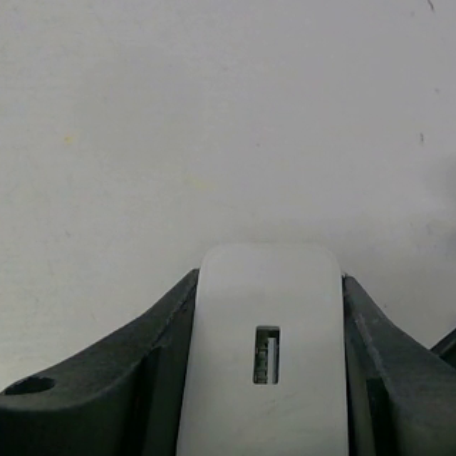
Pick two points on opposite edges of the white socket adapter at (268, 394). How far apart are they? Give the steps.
Actual size ≈ 3.1 cm
Opposite edges: (184, 394), (345, 394)
Size in the image = 345 − 184 = 161 px
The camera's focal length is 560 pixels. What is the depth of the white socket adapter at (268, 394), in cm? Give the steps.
Distance = focal length × actual size ÷ size in the image = 560 × 3.1 ÷ 161 = 10.8 cm
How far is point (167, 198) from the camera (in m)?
0.30
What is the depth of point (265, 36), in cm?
37.3
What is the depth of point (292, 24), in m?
0.38
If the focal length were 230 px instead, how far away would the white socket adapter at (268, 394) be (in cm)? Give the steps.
Distance = focal length × actual size ÷ size in the image = 230 × 3.1 ÷ 161 = 4.4 cm
